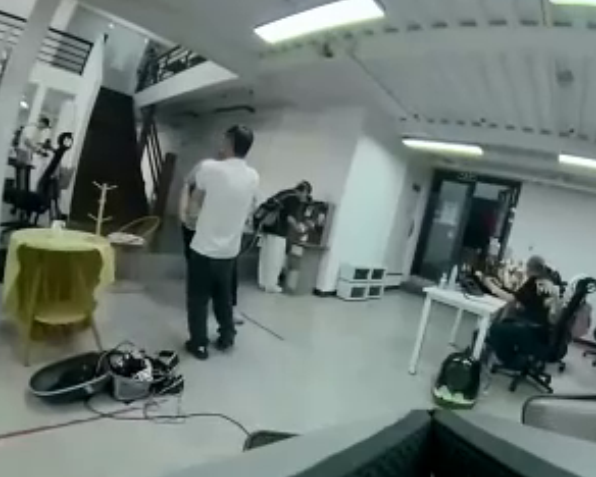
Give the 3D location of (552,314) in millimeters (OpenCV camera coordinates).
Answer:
(2219, 696, 2066)

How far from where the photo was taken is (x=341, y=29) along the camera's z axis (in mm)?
2728

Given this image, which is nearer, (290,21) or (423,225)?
(290,21)

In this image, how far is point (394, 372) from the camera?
2410 millimetres

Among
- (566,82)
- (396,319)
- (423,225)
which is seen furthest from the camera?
(423,225)

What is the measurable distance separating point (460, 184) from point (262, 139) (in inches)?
138.43

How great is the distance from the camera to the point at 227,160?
225.4 cm

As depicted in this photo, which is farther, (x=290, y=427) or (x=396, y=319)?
(x=396, y=319)

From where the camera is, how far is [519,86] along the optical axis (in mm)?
2386

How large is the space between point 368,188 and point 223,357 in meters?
3.25

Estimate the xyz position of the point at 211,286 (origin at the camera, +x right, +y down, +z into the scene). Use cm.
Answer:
(-63.8, 33.8, 237.4)

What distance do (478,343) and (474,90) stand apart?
8.982 feet

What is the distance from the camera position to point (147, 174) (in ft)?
20.27

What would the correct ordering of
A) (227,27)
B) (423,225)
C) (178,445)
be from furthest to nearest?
1. (423,225)
2. (227,27)
3. (178,445)

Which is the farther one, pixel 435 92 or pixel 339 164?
pixel 339 164

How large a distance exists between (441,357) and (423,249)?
2.75m

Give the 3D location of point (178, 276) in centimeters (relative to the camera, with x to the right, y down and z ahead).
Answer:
(-151.1, 45.0, 409.5)

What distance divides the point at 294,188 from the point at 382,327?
2107mm

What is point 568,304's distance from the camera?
1940 mm

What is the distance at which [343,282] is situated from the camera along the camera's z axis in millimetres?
4496

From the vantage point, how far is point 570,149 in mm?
2753

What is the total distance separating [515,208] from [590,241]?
139.1 cm

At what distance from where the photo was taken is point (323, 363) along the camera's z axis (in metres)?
2.46
